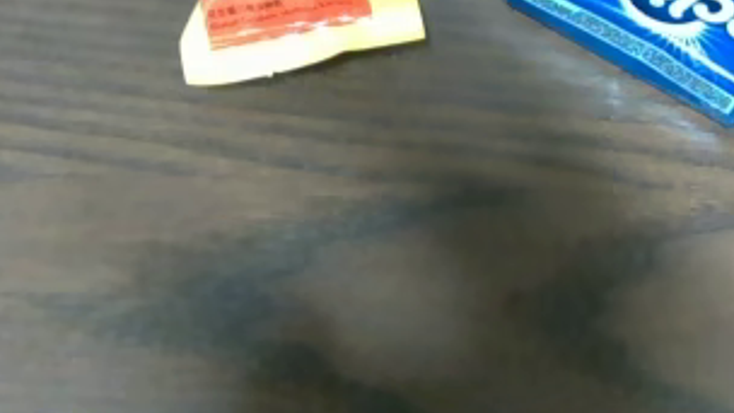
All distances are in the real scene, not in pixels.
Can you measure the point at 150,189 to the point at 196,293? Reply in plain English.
About 1.3 inches, straight-line.
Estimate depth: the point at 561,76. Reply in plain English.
It's 8.8 inches away.
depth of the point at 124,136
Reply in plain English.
About 8.9 inches.
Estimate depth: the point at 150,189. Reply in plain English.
Depth: 8.7 inches.
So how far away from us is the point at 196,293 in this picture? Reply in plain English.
About 8.2 inches from the camera.
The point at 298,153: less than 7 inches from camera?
nope
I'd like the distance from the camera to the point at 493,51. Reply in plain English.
Approximately 9.0 inches.
